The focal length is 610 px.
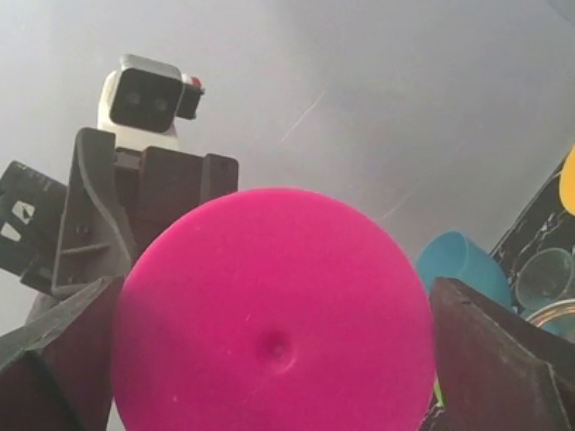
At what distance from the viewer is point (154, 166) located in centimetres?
38.4

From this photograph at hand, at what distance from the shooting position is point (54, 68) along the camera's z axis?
2.367 feet

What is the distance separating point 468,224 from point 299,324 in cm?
80.9

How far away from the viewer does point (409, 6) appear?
2.590 ft

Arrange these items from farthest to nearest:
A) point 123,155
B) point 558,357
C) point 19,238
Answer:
point 19,238 → point 123,155 → point 558,357

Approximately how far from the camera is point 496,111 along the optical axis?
86.0 centimetres

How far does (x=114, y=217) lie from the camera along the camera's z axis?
32.4 cm

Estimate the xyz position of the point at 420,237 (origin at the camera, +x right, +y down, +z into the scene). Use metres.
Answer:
(0.195, 0.032, 0.895)

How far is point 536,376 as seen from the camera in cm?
8.6

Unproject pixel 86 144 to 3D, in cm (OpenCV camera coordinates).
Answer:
(-11.8, -4.2, 35.8)

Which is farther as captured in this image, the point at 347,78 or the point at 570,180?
the point at 347,78

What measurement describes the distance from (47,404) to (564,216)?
783 mm

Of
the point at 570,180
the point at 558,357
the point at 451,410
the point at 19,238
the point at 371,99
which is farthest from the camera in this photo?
the point at 371,99

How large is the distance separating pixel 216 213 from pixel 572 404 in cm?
8.6

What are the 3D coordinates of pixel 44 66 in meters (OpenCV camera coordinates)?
(-0.287, -0.176, 0.719)

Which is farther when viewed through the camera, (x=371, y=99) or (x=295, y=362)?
(x=371, y=99)

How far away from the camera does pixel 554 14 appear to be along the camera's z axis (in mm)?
836

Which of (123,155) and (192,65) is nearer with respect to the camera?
(123,155)

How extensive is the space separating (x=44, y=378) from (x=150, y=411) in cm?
4.5

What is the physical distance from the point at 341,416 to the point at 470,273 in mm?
512

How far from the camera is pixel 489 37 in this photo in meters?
0.826

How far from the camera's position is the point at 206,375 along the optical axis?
13.8cm

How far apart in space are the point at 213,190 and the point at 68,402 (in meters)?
0.283
